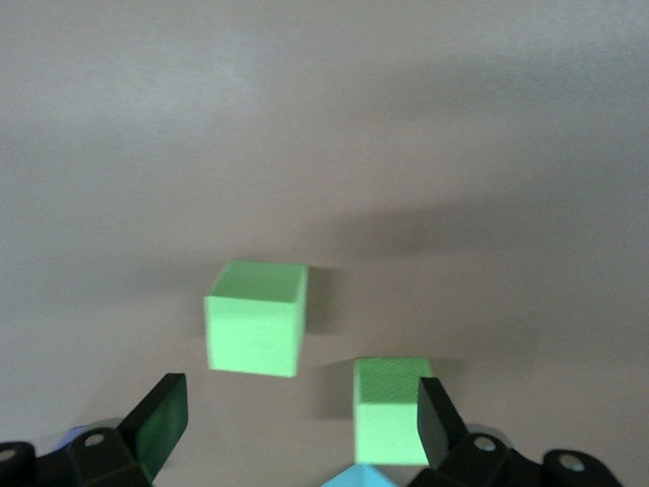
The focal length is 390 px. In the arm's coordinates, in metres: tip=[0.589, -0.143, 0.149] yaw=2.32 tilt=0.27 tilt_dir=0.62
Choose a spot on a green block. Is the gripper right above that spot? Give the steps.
Green block: at (256, 304)
Going straight down, the gripper lands at: (320, 260)
Offset right in the picture ≈ -0.040 m
Offset up in the picture ≈ -0.008 m
Picture right, in the arm's axes = (cos(yaw), sin(yaw)) = (cos(2.32), sin(2.32)) = (-0.681, 0.732)
Picture up, in the arm's axes = (-sin(yaw), cos(yaw)) = (-0.732, -0.681)
Move = offset right * picture right + offset up * picture up = -0.040 * (-0.681, 0.732) + (-0.008) * (-0.732, -0.681) = (0.033, -0.024) m
New position = tip + move = (0.589, -0.143) + (0.033, -0.024) = (0.622, -0.167) m
Length of the move = sqrt(0.033^2 + (-0.024)^2) = 0.041 m
Lined up (within 0.02 m)? 0.041 >= 0.02, so no
